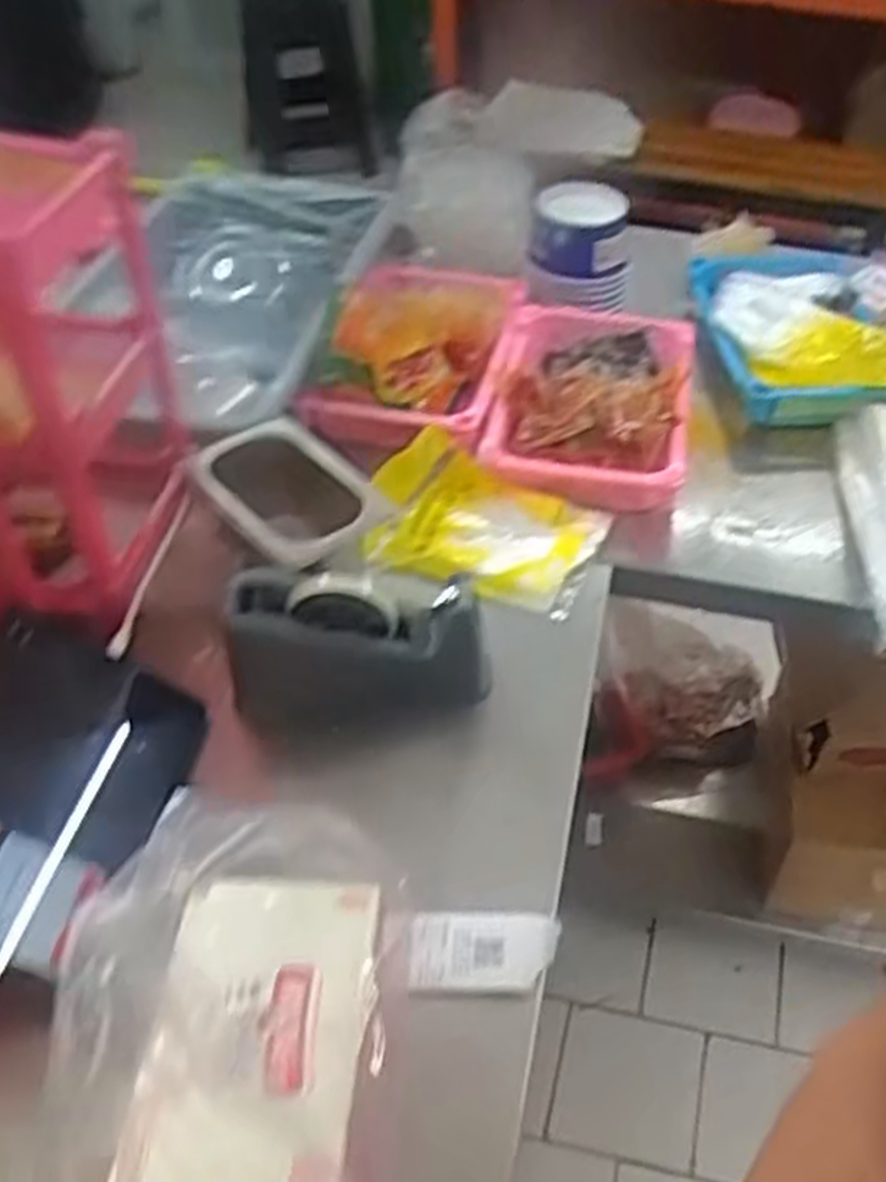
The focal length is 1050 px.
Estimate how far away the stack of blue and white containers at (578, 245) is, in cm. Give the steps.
Endpoints: (578, 180), (578, 308)
Actual span ≈ 14.5 cm
Span in the image = 308 − 180 = 128 px
Distance = focal length × actual span ÷ span in the image = 1050 × 14.5 ÷ 128 = 118.9 cm
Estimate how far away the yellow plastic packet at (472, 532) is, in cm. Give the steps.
Endpoints: (372, 475), (576, 584)
Actual span ≈ 20.8 cm
Span in the image = √((576 − 372)² + (584 − 475)²) = 231 px
Distance = focal length × actual span ÷ span in the image = 1050 × 20.8 ÷ 231 = 94.5 cm
